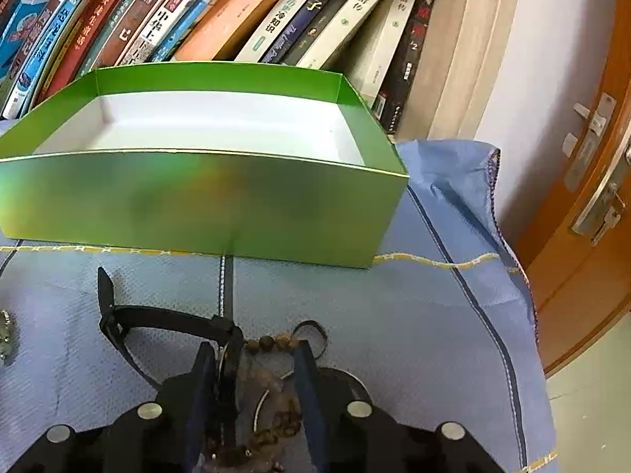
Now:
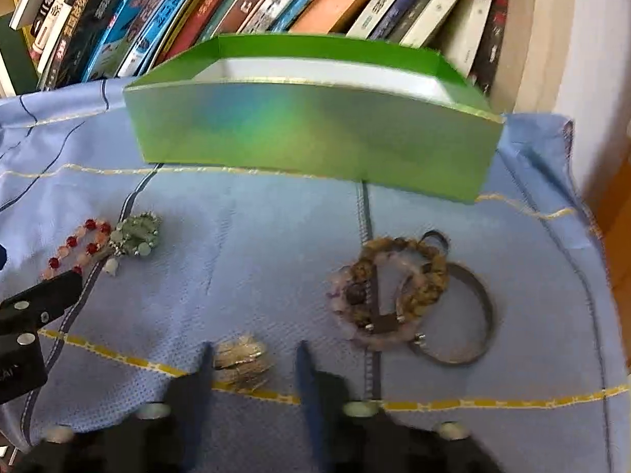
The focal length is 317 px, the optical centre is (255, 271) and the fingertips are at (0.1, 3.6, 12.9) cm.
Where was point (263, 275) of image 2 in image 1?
[113, 392]
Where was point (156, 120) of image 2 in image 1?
[9, 197]
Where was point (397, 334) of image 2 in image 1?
[250, 466]
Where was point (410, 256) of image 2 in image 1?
[276, 360]
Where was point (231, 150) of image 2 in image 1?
[87, 226]
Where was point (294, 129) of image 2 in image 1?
[154, 201]
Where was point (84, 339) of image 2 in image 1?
out of view
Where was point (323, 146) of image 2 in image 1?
[187, 218]
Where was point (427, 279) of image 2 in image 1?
[287, 401]
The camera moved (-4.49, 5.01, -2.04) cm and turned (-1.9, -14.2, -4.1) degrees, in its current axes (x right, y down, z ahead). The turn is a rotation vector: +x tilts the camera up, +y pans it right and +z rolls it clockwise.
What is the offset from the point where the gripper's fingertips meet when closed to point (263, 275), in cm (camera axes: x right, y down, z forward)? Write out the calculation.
Same point in image 1: (113, 392)
Lens distortion: too large to triangulate
Estimated depth ≈ 17.2 cm
Right of the camera = (x - centre x) × depth / focal length = (263 - 255) × 17.2 / 317 = 0.4 cm
Down from the camera = (y - centre y) × depth / focal length = (275 - 271) × 17.2 / 317 = 0.2 cm
From the fingertips = (right, down, depth) - fingertips = (0.4, 0.2, 17.2) - (0.1, 3.6, 12.9) = (0.3, -3.4, 4.3) cm
If I closed now, would that point be between the fingertips? no
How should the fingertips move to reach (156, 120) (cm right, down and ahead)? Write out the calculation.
Same point in image 1: (9, 197)
Lens distortion: significant, but it mostly cancels in the depth
Corrected for the turn = (9, 197) rotated by (1.9, 14.2, 4.1) degrees = (120, 184)
Disparity in y = 184 - 120 = 64 px
Pixels from centre = 184 - 271 = -87 px
Depth = (focal length × move down - pixels from centre × move ahead) / disparity = (317 × 5.01 - (-87) × (-2.04)) / 64 = (1588.17 - 177.48) / 64 = 1410.69 / 64 = 22.0 cm
Right of the camera ≈ -7.8 cm
Down from the camera ≈ -11.8 cm
From the fingertips = (right, down, depth) - fingertips = (-7.8, -11.8, 22.0) - (0.1, 3.6, 12.9) = (-7.9, -15.4, 9.1) cm
If I closed now, would that point be between the fingertips? no
